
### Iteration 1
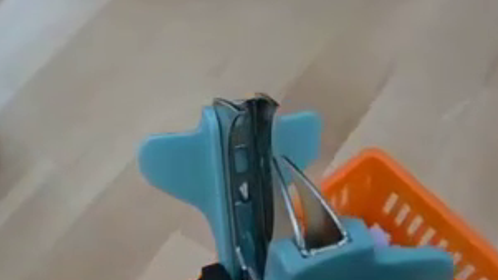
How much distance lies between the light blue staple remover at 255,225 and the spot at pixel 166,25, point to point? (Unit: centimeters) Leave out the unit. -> 29.1
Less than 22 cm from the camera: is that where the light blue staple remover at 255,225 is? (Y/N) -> Y
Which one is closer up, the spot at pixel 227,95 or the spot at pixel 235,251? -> spot at pixel 235,251

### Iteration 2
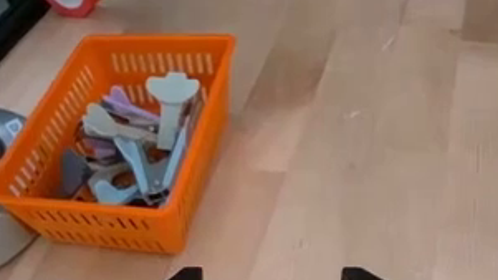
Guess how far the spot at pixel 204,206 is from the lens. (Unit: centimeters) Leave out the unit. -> 33.2
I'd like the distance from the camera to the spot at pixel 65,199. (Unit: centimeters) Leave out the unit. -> 30.1
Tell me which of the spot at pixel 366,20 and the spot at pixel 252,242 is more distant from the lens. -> spot at pixel 366,20
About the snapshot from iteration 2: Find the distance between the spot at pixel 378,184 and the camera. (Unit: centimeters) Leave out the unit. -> 33.0

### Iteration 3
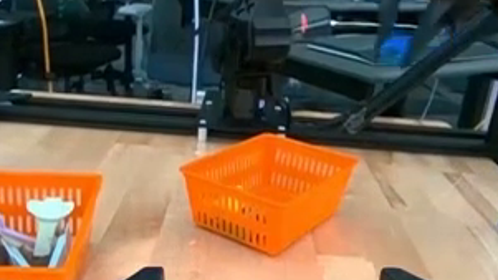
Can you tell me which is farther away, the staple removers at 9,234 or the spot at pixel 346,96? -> spot at pixel 346,96
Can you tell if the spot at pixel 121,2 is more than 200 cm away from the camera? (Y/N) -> Y
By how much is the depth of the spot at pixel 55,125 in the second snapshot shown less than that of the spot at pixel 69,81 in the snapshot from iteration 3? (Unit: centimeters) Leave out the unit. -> 242.0
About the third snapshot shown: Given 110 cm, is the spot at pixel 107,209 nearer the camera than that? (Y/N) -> Y

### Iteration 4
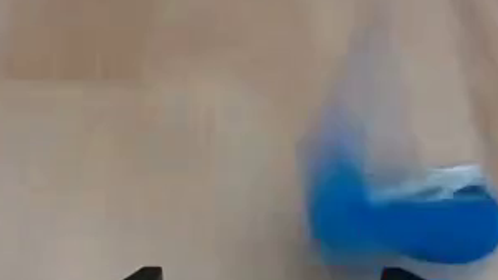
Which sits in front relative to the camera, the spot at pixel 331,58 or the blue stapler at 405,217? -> blue stapler at 405,217
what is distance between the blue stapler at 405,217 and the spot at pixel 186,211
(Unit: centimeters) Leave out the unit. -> 5.5

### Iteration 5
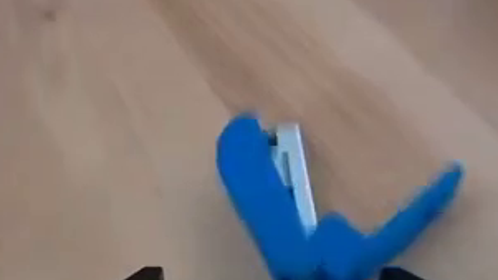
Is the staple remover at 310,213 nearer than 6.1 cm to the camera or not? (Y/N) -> N
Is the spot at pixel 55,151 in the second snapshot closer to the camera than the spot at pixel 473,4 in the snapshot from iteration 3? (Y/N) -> Y

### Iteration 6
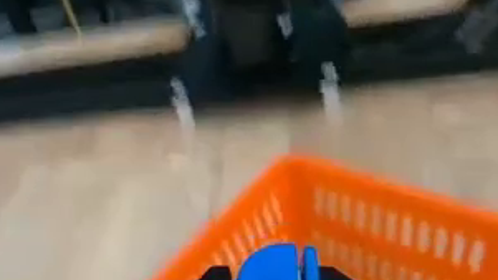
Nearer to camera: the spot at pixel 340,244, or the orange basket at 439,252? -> orange basket at 439,252
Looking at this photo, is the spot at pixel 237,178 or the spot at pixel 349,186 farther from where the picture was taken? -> spot at pixel 237,178
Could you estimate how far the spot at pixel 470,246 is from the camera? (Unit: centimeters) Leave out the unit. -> 20.9
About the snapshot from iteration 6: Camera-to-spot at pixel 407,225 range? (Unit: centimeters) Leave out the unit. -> 22.7
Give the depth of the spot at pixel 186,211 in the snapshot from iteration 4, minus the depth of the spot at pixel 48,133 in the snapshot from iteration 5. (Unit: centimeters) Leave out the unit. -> -2.4
